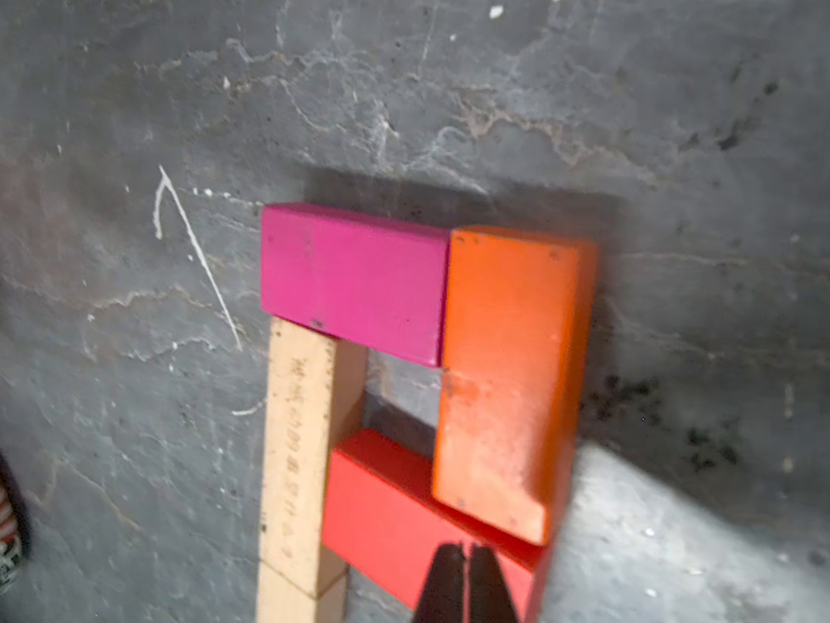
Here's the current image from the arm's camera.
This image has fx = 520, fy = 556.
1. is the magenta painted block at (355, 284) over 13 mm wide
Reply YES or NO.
YES
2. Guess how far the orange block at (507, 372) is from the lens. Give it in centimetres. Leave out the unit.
10.7
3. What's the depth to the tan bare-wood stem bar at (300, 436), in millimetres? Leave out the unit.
143
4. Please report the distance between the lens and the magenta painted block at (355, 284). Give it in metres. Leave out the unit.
0.125
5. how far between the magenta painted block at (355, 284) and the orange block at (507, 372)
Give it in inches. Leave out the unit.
1.7
